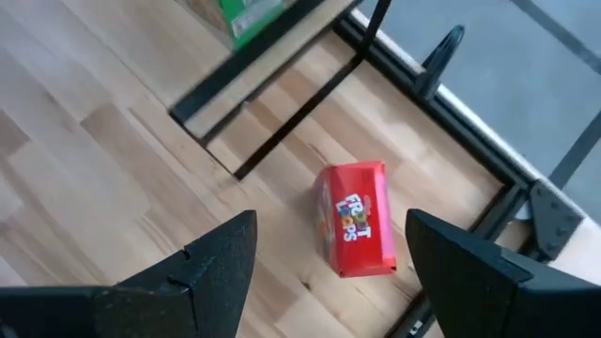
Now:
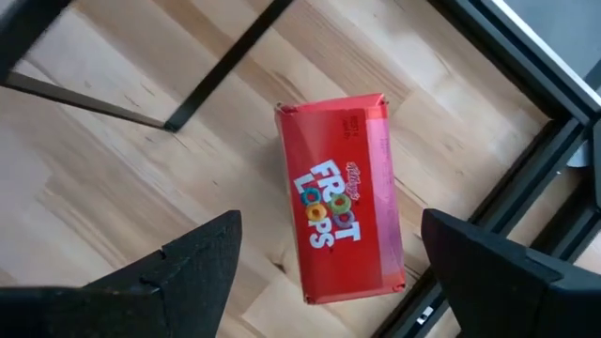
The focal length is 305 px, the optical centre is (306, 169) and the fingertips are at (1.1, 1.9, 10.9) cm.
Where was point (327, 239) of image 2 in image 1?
[353, 236]
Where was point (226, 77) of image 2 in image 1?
[277, 146]
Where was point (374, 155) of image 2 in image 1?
[378, 192]
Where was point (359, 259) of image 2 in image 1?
[370, 248]
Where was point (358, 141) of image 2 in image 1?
[370, 184]
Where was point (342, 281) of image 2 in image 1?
[361, 260]
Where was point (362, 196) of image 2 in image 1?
[372, 213]
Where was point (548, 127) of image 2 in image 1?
[502, 190]
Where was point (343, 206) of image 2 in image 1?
[361, 218]
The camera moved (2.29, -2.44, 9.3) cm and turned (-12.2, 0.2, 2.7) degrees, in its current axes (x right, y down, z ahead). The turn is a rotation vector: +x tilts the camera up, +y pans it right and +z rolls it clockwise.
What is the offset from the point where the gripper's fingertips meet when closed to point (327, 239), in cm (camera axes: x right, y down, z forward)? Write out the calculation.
In image 1: (353, 236)
Lens distortion: small
Corrected for the turn = (353, 236) rotated by (12.2, -0.2, -2.7) degrees = (352, 168)
Shift in y = 168 - 239 = -71 px
Pixels from centre = 168 - 169 = -1 px
Depth = (focal length * move down - pixels from centre * move ahead) / shift = (305 * (-2.44) - (-1) * 9.3) / (-71) = (-744.2 - (-9.3)) / (-71) = -734.9 / (-71) = 10.4 cm
Right of the camera = (x - centre x) * depth / focal length = (327 - 306) * 10.4 / 305 = 0.7 cm
Down from the camera = (y - centre y) * depth / focal length = (239 - 169) * 10.4 / 305 = 2.4 cm
Offset = (right, down, depth) - fingertips = (0.7, 2.4, 10.4) - (1.1, 1.9, 10.9) = (-0.4, 0.5, -0.5) cm
Between the fingers? yes
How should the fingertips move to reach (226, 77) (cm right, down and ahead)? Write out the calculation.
In image 1: (277, 146)
Lens distortion: small
Corrected for the turn = (277, 146) rotated by (12.2, -0.2, -2.7) degrees = (272, 80)
Shift in x = 272 - 226 = 46 px
Pixels from centre = 272 - 306 = -34 px
Depth = (focal length * move right - pixels from centre * move ahead) / shift = (305 * 2.29 - (-34) * 9.3) / 46 = (698.45 - (-316.2)) / 46 = 1014.65 / 46 = 22.1 cm
Right of the camera = (x - centre x) * depth / focal length = (226 - 306) * 22.1 / 305 = -5.8 cm
Down from the camera = (y - centre y) * depth / focal length = (77 - 169) * 22.1 / 305 = -6.7 cm
Offset = (right, down, depth) - fingertips = (-5.8, -6.7, 22.1) - (1.1, 1.9, 10.9) = (-6.9, -8.6, 11.2) cm
Between the fingers? no
